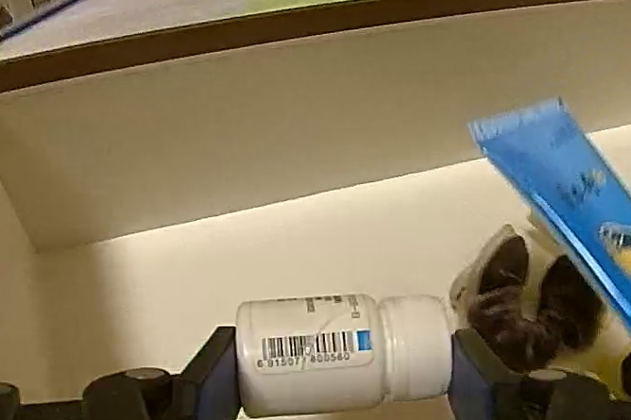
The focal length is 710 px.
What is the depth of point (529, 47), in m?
0.284
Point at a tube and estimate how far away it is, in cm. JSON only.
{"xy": [601, 226], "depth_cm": 17.8}
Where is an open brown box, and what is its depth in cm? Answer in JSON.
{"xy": [327, 104], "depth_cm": 27.3}
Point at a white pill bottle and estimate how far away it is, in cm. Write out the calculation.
Position in the image: (342, 353)
Edges: (343, 294), (350, 411)
Span in the image = sqrt((350 - 343)^2 + (411 - 294)^2) = 117 px
Actual span: about 2.6 cm
Depth = focal length * actual span / span in the image = 710 * 2.6 / 117 = 15.8 cm
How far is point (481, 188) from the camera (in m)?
0.340
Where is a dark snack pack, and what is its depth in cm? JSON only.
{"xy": [522, 299], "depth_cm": 27.3}
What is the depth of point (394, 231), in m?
0.321
